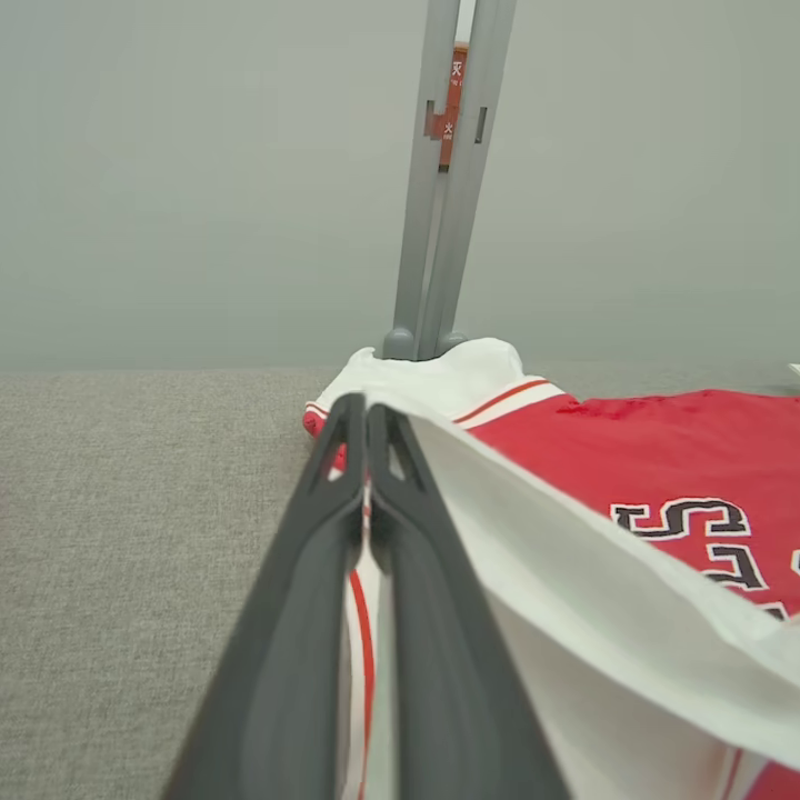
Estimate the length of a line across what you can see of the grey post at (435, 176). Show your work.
True size ~ 8.0 cm
Opposite edges: (409, 173), (481, 183)
Size in the image = sqrt((481 - 409)**2 + (183 - 173)**2) = 73 px
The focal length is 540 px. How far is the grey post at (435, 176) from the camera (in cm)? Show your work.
Depth = focal length * true size / size in the image = 540 * 8.0 / 73 = 59.2 cm
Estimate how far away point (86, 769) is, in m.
0.156
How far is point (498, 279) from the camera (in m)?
0.666
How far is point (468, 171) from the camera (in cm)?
59.3
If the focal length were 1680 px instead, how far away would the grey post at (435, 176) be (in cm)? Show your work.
Depth = focal length * true size / size in the image = 1680 * 8.0 / 73 = 184.1 cm
